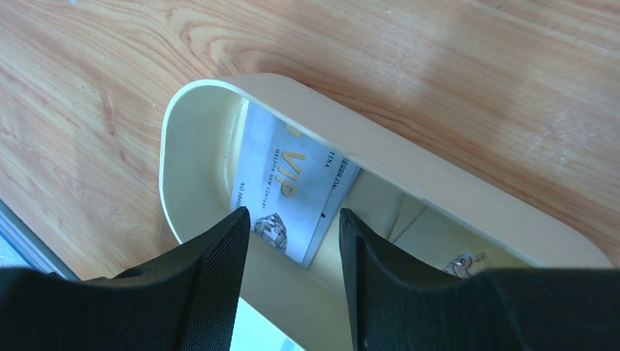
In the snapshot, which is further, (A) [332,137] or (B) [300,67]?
(B) [300,67]

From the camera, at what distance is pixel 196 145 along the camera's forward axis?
0.520 feet

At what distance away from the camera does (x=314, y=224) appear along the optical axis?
16.1 cm

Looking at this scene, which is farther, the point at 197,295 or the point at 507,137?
the point at 507,137

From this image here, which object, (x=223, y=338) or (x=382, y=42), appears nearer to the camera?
(x=223, y=338)

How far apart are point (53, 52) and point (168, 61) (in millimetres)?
140

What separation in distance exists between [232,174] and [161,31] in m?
0.092

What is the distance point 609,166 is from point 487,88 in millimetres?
45

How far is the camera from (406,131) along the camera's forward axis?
0.130m

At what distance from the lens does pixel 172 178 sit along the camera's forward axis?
6.07 inches

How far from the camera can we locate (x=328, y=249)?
166 millimetres

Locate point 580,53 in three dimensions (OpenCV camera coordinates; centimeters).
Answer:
(8.3, -3.7, 9.4)

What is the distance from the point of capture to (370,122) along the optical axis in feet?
0.405

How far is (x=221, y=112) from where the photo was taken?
6.22 inches

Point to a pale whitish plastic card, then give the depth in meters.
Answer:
(289, 172), 0.156 meters

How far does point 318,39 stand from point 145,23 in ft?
0.380

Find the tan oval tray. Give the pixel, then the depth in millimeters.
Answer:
[409, 172], 98 millimeters

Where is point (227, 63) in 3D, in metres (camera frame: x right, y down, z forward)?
(-0.042, -0.058, 0.164)

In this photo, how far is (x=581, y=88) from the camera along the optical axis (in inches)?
3.82
